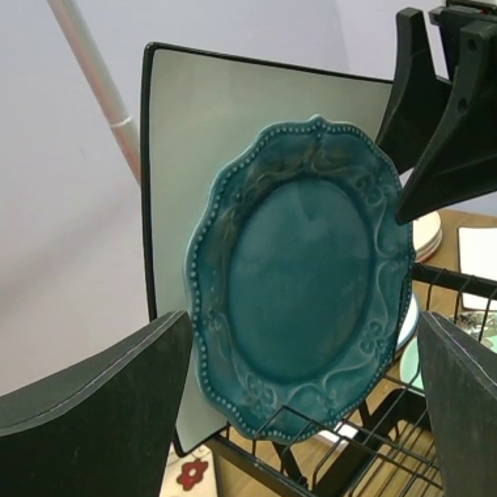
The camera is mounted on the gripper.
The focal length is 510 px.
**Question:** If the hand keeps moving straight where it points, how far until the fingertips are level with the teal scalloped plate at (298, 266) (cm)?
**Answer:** 12.2 centimeters

